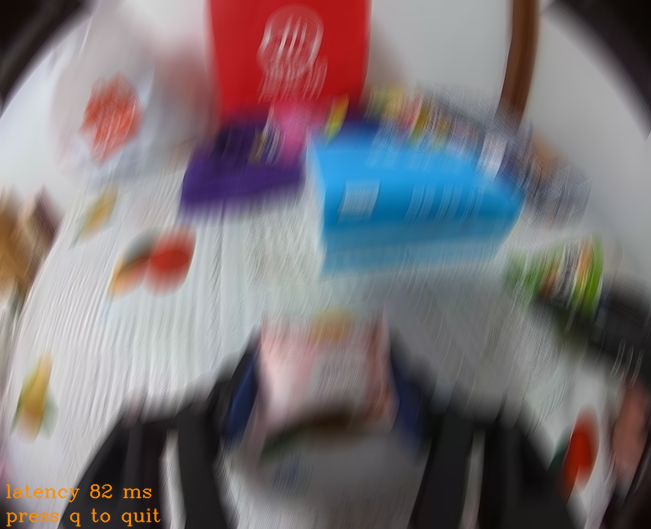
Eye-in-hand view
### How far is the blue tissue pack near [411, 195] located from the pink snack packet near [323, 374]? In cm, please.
10.1 cm

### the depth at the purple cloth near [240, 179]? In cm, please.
18.5 cm

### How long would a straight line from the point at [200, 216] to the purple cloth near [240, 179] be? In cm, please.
5.2 cm

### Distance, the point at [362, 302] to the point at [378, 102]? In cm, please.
38.4 cm

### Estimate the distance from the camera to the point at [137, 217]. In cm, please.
20.6 cm

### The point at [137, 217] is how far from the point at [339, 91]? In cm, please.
33.0 cm

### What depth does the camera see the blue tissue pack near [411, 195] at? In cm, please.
12.4 cm

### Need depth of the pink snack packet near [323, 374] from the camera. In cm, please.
9.6 cm

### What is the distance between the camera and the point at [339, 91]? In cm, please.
30.2 cm

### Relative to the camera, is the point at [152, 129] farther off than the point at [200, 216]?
yep

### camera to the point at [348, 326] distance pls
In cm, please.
13.5 cm

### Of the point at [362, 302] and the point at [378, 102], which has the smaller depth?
the point at [362, 302]

